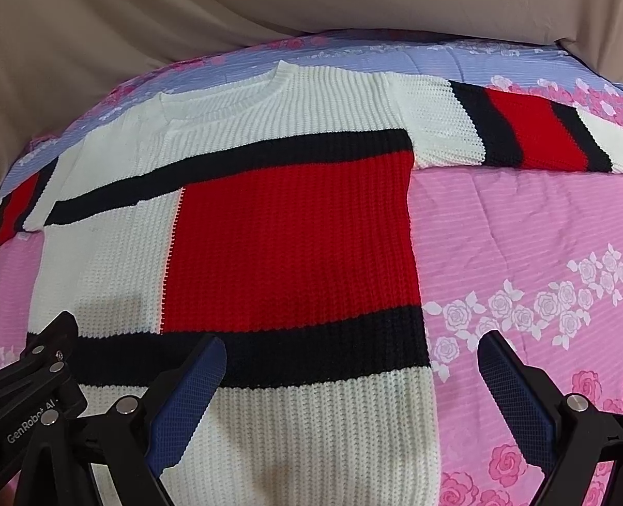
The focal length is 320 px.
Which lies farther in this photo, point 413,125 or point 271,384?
point 413,125

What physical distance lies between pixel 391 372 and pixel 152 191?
0.303 m

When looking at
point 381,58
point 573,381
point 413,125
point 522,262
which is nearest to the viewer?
point 573,381

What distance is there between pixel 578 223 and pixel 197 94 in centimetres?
51.6

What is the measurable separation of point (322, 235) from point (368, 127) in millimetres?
142

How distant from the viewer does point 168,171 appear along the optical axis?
1.110 ft

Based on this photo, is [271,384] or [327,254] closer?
[271,384]

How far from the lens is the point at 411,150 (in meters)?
0.294

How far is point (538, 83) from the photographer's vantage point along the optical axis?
0.347 metres

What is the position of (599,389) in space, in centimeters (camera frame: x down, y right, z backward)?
(11.7, 23.1, -16.3)

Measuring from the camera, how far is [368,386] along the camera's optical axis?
0.202 meters

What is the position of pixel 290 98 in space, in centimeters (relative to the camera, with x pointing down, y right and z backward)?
(-19.5, -3.0, -37.3)

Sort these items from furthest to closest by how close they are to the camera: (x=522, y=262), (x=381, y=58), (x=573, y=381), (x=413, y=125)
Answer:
(x=381, y=58) → (x=413, y=125) → (x=522, y=262) → (x=573, y=381)

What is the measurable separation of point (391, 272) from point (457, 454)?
0.147m

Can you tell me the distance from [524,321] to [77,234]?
1.544 ft

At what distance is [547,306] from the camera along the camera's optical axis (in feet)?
0.685

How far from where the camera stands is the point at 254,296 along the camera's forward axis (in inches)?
9.76

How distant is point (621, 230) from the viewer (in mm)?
224

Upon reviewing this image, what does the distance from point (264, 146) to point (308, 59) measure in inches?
8.31

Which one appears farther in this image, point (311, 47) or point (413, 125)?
point (311, 47)

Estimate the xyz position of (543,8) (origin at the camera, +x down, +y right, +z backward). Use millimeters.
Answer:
(-415, 368, -304)

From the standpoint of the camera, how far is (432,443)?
0.172 m

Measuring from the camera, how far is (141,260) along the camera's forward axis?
28.2 cm
